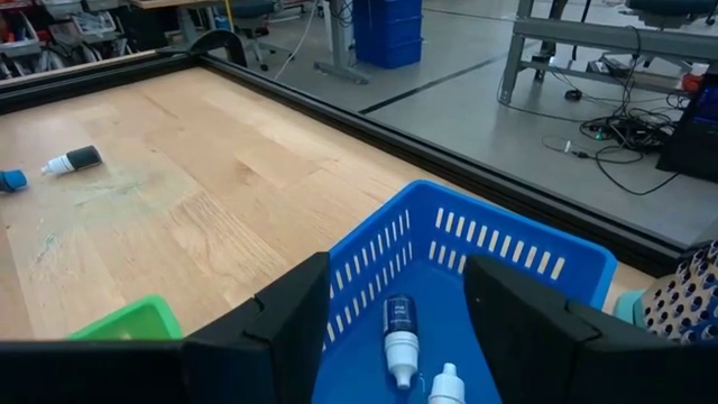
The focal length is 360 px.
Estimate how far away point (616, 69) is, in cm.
229.6
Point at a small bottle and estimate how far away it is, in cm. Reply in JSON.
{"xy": [399, 309], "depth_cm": 19.6}
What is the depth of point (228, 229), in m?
0.28
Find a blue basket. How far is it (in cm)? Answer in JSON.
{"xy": [402, 253], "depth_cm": 23.1}
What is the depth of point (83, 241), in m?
0.28
